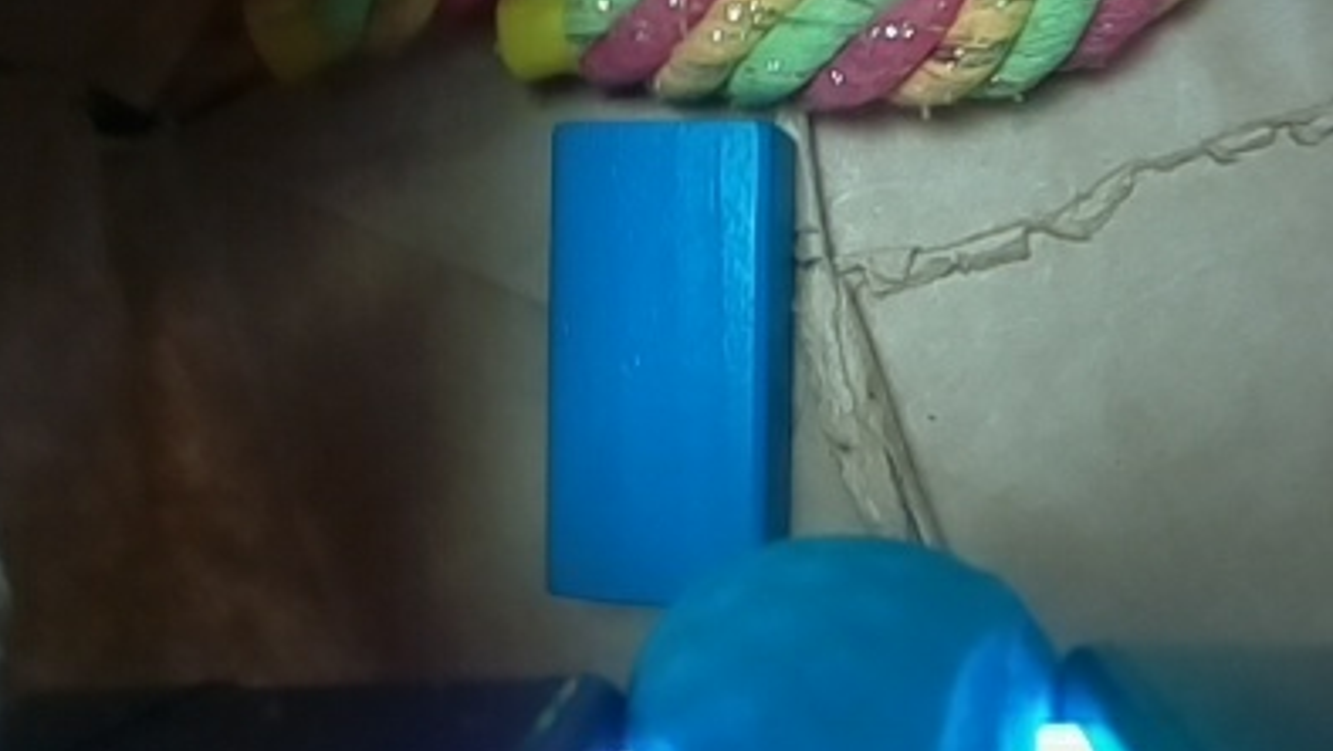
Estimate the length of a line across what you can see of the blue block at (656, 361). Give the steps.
Actual span ≈ 3.1 cm
Endpoints: (553, 361), (793, 361)
Span in the image = 793 − 553 = 240 px
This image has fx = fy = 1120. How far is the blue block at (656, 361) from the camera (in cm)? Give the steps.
Depth = focal length × actual span ÷ span in the image = 1120 × 3.1 ÷ 240 = 14.5 cm
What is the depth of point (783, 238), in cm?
14.6
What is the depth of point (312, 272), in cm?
16.4
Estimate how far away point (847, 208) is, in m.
0.154
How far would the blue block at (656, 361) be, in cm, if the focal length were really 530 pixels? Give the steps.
Depth = focal length × actual span ÷ span in the image = 530 × 3.1 ÷ 240 = 6.8 cm
